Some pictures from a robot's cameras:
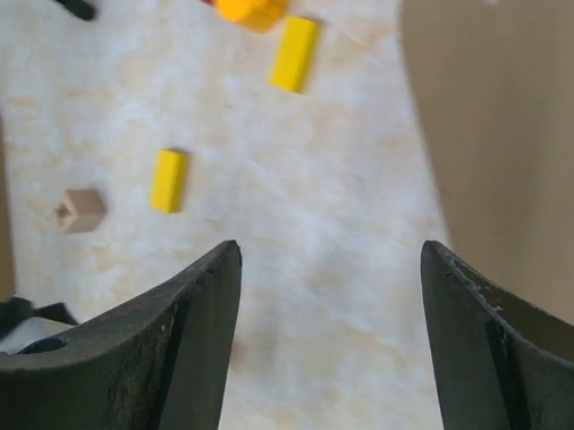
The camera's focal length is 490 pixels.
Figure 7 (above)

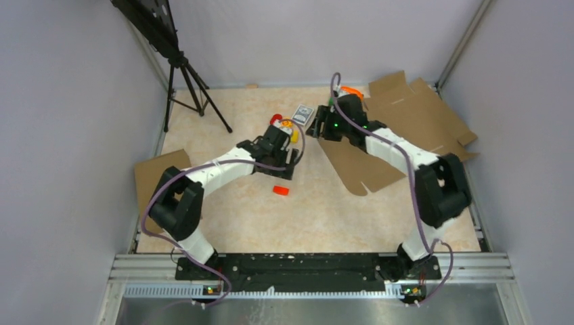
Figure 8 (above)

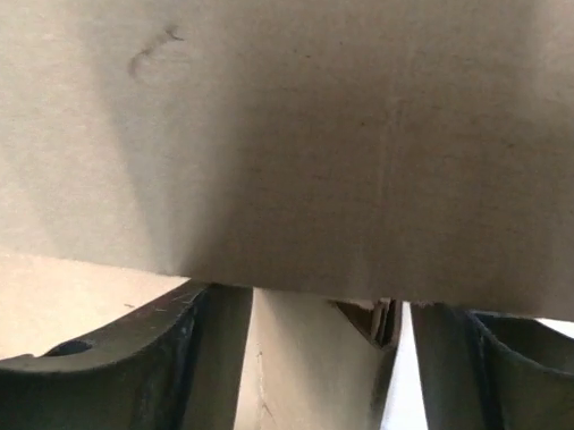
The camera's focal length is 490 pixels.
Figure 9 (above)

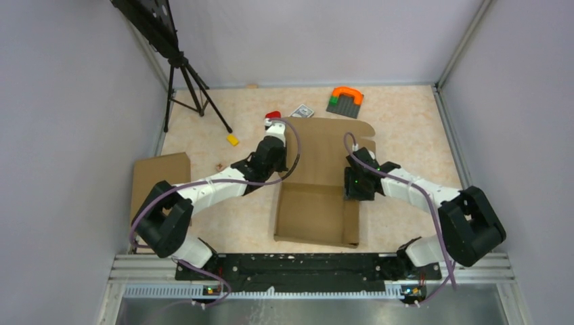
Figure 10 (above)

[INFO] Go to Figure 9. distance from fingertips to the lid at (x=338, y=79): 81 millimeters
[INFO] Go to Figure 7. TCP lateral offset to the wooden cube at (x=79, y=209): 234 millimeters to the left
